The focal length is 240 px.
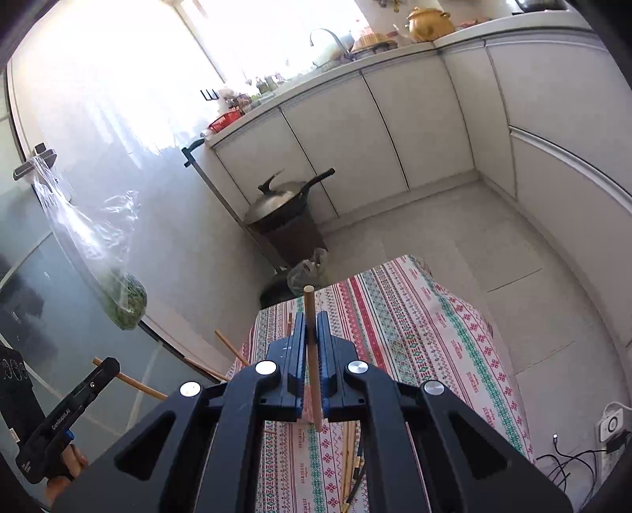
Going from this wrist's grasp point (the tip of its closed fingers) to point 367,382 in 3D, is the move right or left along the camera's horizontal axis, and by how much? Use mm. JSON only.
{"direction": "right", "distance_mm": 17}

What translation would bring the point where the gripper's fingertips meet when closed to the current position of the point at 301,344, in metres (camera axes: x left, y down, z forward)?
(0.006, -0.002, -0.033)

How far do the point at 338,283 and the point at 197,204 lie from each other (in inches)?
26.09

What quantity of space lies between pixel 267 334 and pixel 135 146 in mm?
777

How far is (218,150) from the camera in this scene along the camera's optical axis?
3.549 feet

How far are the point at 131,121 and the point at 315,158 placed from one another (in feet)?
2.75

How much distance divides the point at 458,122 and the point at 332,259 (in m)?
0.94

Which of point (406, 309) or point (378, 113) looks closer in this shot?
point (406, 309)

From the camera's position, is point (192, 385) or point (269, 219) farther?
point (269, 219)

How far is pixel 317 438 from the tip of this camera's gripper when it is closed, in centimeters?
34.8

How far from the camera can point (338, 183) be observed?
3.815 ft

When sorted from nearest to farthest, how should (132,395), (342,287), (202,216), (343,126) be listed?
(132,395) < (342,287) < (202,216) < (343,126)

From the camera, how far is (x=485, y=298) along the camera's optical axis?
2.066 ft

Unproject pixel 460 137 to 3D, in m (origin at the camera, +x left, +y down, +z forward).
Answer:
(-0.728, -0.605, 0.921)

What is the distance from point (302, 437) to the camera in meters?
0.36

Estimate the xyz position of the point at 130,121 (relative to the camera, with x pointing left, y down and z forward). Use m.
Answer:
(0.664, -0.509, 0.590)

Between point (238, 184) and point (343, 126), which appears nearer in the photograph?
point (343, 126)

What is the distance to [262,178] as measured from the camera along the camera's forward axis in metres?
1.17

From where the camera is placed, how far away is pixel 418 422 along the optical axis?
0.199 ft

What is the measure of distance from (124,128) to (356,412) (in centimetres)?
98.2

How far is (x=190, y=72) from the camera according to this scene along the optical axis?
3.337 ft

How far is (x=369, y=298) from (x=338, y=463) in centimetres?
35.4

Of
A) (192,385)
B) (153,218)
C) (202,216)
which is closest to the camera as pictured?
(192,385)

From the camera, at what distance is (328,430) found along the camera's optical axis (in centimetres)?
34.9

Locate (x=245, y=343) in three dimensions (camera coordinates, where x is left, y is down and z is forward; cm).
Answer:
(18.4, 23.1, 63.4)

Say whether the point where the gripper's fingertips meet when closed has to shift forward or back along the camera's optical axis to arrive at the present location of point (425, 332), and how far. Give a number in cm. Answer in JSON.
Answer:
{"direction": "forward", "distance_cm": 27.2}

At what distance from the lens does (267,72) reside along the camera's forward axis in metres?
1.28
